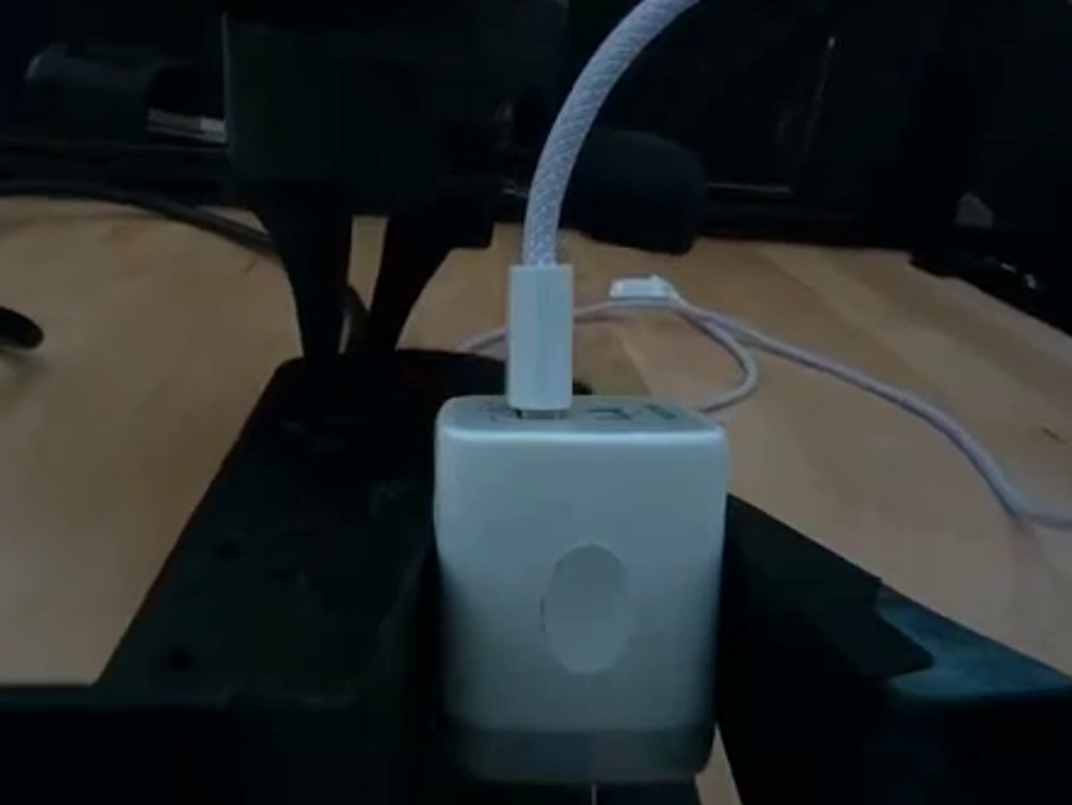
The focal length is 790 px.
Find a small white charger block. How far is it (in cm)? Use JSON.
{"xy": [580, 491], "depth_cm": 8.1}
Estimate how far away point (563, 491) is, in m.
0.081
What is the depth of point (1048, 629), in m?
0.195
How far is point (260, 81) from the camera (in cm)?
16.6
